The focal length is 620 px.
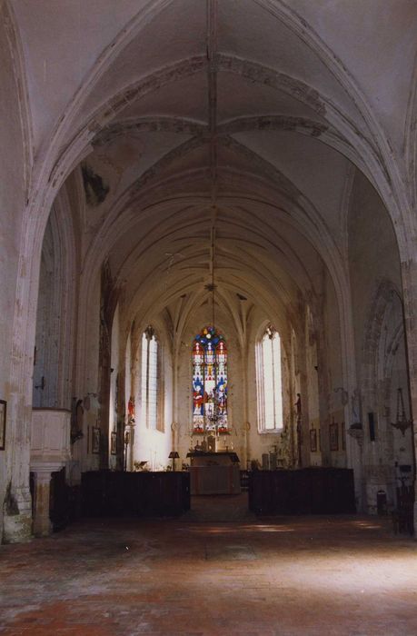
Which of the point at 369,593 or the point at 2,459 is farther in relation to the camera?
the point at 2,459

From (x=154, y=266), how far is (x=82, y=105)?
1179 centimetres

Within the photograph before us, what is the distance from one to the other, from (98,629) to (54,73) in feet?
30.1

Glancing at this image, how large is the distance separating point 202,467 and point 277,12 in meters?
14.9

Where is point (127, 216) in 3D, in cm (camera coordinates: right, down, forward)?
(-219, -274, 1670)

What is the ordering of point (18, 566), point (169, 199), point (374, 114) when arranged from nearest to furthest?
point (18, 566)
point (374, 114)
point (169, 199)

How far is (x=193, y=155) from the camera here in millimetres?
16500

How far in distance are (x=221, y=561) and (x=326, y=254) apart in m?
10.2

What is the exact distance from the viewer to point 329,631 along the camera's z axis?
15.6ft

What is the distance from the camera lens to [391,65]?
35.5 ft

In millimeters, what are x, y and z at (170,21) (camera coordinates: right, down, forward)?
(-679, -5279, 10992)

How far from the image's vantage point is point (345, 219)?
16.0m

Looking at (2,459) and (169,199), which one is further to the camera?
(169,199)

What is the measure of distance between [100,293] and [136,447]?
11.0 metres

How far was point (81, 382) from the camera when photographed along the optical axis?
15.0m

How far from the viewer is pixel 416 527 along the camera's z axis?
9.97 metres

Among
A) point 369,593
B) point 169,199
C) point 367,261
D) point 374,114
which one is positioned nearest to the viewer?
point 369,593

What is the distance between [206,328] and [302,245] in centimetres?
1349

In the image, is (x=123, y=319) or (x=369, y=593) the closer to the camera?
(x=369, y=593)

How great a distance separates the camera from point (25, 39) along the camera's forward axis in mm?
10172

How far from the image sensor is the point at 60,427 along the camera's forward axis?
1092 centimetres

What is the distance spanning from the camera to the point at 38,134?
1123cm

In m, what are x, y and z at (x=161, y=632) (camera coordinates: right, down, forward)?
(-0.36, 2.42, 4.75)
